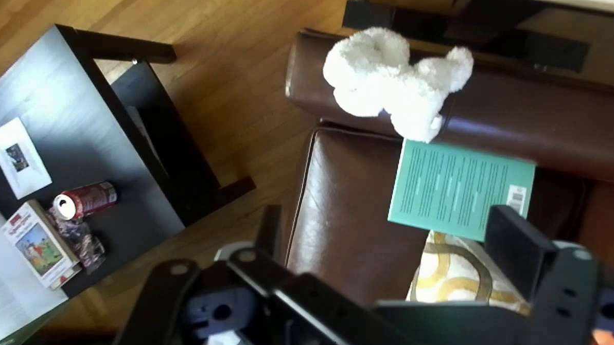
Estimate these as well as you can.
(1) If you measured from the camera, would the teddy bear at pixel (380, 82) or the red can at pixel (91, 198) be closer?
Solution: teddy bear
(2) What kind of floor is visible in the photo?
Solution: A wooden floor
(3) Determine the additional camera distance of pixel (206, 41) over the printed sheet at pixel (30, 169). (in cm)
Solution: 33.5
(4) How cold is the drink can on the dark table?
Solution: I can't tell the can's temperature from a photo.
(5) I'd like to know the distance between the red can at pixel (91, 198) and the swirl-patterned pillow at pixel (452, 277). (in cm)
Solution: 74.6
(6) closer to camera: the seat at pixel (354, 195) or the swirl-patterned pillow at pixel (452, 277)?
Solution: swirl-patterned pillow
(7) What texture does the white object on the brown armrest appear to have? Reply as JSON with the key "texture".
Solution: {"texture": "fluffy"}
